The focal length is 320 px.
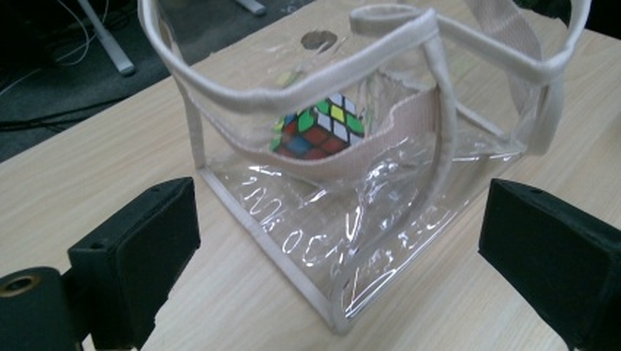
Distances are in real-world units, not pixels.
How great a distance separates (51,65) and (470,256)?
200.2cm

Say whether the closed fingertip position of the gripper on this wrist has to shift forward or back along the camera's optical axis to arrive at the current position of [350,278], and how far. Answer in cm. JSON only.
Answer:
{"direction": "forward", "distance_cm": 13.1}

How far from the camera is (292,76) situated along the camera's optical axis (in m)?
0.396

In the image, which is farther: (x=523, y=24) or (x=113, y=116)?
(x=113, y=116)

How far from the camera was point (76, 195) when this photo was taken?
0.309m

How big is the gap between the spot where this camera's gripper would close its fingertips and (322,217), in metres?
0.165

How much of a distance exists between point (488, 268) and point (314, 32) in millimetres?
373

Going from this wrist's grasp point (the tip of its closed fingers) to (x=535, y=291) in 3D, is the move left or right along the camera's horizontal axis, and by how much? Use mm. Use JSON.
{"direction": "right", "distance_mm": 43}

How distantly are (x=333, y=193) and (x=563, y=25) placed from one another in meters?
0.413

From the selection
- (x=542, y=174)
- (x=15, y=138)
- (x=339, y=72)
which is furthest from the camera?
(x=15, y=138)

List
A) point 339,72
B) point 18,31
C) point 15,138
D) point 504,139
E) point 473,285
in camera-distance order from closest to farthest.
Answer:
point 339,72, point 473,285, point 504,139, point 15,138, point 18,31

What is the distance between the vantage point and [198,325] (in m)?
0.231

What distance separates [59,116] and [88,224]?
1.435 meters

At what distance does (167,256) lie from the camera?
7.7cm

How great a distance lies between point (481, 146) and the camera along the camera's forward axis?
0.312m

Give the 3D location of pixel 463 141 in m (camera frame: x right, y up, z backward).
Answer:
(0.156, 0.034, -0.318)

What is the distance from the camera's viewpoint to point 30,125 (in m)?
1.357

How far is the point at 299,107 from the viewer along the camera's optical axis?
0.374 ft

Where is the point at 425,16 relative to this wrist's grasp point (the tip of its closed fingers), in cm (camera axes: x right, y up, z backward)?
(3.8, 7.3, -1.9)

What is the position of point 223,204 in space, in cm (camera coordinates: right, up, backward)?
(-7.9, -2.7, -29.1)

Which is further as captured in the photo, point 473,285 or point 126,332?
point 473,285

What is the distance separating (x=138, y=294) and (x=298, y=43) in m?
0.431

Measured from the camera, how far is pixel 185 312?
23.7cm

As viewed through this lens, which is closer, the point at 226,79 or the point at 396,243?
the point at 396,243

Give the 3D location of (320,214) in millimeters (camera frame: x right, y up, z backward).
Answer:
(10, -34, -276)

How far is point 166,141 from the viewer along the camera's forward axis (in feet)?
1.130

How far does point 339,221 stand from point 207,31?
171.8 cm
